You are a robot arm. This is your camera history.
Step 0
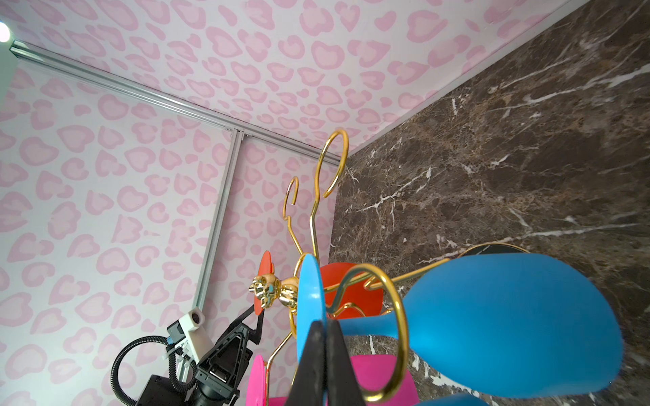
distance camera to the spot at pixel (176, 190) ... 0.712m
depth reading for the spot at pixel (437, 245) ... 0.420m
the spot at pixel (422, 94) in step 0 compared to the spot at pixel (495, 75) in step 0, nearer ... The spot at pixel (495, 75) in step 0
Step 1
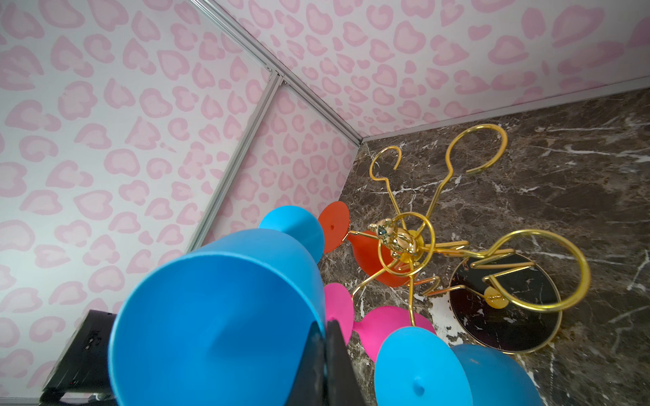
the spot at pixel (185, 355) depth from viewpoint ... 0.105m
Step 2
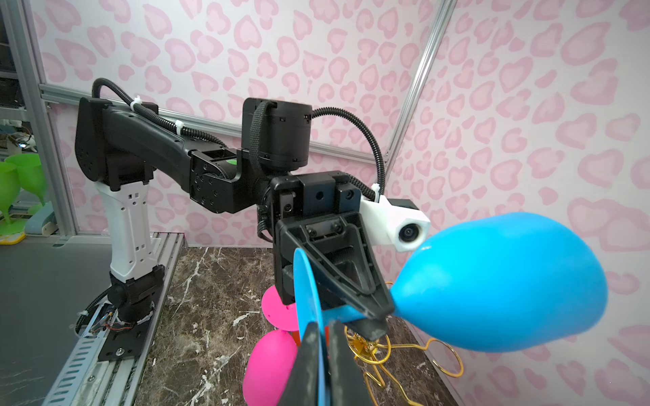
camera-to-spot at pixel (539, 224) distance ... 0.136m
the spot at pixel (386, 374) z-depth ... 0.070m
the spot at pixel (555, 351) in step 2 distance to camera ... 0.450m
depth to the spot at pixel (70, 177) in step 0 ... 0.614m
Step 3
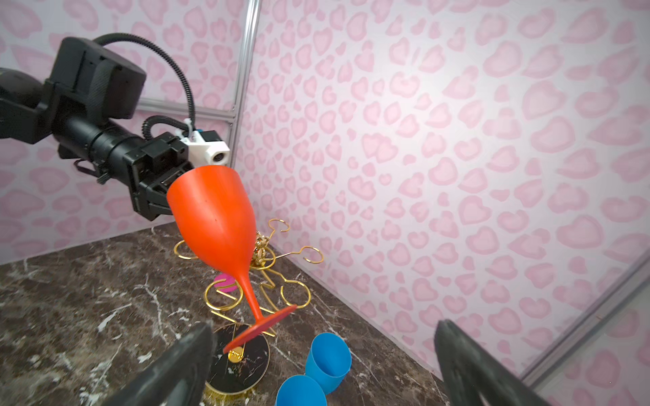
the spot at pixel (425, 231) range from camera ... 0.666m
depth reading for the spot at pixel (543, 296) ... 0.550m
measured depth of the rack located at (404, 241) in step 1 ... 0.229m
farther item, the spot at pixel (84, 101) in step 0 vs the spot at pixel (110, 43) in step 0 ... The spot at pixel (84, 101) in step 0
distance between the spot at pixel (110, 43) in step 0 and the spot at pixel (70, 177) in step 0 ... 0.347m
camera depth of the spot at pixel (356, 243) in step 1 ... 0.364m
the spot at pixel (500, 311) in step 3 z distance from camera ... 0.600m
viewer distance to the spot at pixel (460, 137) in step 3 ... 0.588m
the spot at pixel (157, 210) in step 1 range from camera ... 0.642m
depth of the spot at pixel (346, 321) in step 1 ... 0.241m
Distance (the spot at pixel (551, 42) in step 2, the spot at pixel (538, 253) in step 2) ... 0.650m
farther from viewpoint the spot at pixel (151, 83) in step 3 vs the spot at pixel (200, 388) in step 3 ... The spot at pixel (151, 83) in step 3
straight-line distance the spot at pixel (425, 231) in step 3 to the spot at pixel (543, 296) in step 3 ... 0.292m
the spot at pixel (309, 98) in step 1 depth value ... 0.821m
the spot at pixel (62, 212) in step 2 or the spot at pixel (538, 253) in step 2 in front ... The spot at pixel (538, 253) in step 2
